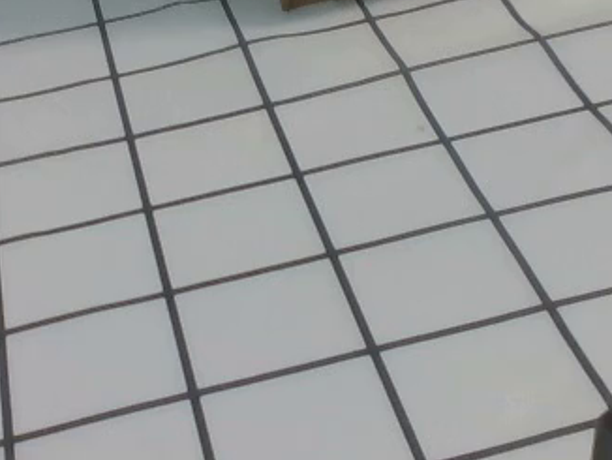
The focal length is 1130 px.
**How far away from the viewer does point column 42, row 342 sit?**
30.4 cm

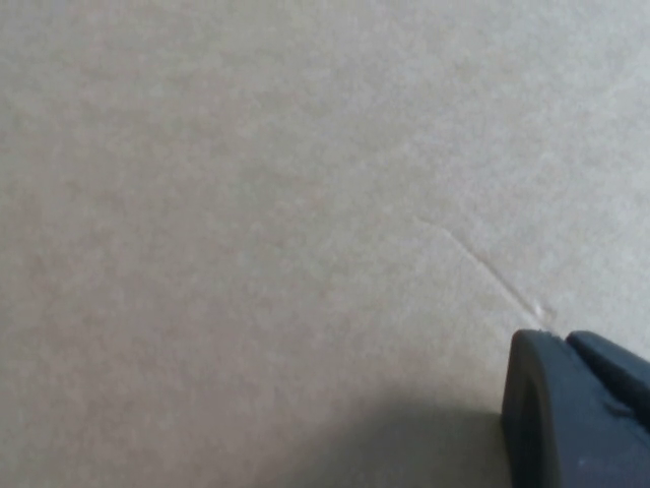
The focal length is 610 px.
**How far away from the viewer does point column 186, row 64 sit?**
15.1 cm

